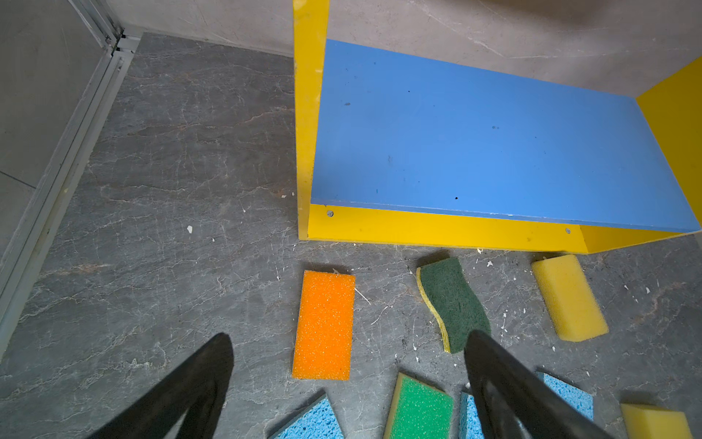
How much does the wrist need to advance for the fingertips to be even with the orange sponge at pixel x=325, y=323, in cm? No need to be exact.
Something like 15 centimetres.
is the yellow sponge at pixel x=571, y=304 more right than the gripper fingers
Yep
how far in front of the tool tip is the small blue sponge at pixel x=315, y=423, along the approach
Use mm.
Roughly 83 millimetres ahead of the tips.
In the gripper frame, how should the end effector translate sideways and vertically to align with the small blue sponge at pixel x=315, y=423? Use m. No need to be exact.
It's 0.04 metres left and 0.24 metres down in the gripper's frame.
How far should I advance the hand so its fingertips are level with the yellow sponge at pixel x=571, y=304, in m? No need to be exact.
Roughly 0.21 metres ahead of the tips.
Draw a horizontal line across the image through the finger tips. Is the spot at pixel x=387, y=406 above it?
Nope.
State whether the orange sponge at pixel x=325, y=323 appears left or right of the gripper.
Left, I think.
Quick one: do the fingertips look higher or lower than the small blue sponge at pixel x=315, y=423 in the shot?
The fingertips are higher in the shot.
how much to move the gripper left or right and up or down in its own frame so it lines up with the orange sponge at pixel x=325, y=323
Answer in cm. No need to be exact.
The sideways and vertical offset from the gripper's axis to the orange sponge at pixel x=325, y=323 is 3 centimetres left and 17 centimetres down.
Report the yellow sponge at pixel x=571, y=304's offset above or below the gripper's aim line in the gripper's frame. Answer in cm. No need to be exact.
In the gripper's frame, the vertical correction needed to align with the yellow sponge at pixel x=571, y=304 is 20 centimetres down.
